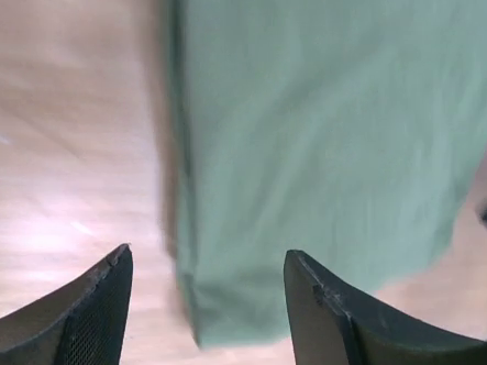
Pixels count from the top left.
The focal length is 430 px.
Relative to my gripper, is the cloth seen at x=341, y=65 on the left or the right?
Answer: right
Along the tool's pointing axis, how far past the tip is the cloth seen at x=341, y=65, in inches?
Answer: 4.4
